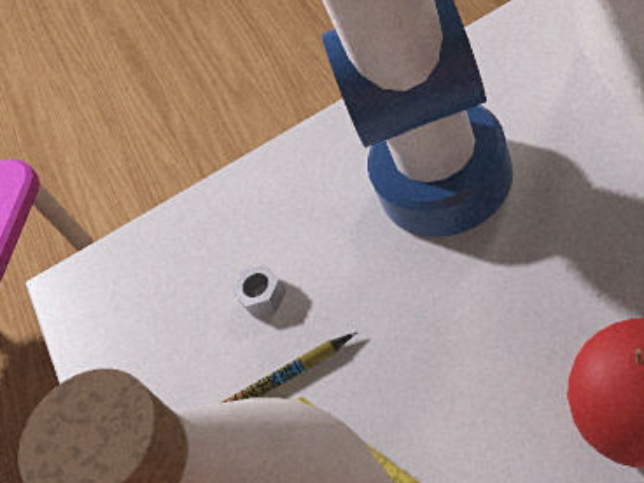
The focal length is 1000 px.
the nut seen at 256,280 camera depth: 23.8 inches
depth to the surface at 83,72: 86.4 inches
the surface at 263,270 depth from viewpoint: 23.6 inches
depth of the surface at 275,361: 22.7 inches
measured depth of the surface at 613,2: 20.7 inches
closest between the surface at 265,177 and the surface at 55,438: The surface at 55,438
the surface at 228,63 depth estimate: 81.4 inches
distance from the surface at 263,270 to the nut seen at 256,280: 0.4 inches
